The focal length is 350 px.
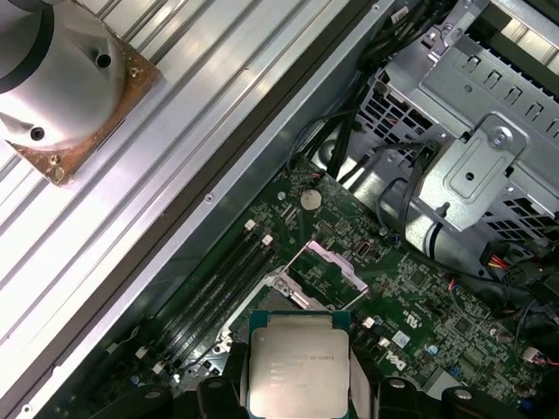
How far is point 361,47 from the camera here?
0.765ft

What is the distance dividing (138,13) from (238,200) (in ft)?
0.826

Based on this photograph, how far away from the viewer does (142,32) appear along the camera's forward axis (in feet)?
1.200

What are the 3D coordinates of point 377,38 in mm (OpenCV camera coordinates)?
(74, -132, 259)

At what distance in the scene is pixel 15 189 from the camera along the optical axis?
349 mm

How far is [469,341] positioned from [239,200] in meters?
0.245

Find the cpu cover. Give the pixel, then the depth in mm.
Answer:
(334,259), 271 mm

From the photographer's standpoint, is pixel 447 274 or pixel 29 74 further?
pixel 447 274

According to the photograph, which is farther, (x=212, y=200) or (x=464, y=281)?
(x=464, y=281)

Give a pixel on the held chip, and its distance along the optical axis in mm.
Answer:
(298,366), 144 mm

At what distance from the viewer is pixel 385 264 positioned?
12.65 inches

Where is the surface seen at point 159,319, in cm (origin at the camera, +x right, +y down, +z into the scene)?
(-11.1, 9.8, 31.8)

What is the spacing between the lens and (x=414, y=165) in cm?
26.2

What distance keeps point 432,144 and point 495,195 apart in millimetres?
61

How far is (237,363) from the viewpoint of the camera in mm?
131

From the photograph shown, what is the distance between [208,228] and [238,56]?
8.07 inches

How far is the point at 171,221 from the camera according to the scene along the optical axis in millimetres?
176

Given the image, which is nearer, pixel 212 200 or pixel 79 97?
pixel 212 200

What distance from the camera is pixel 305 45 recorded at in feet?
1.173
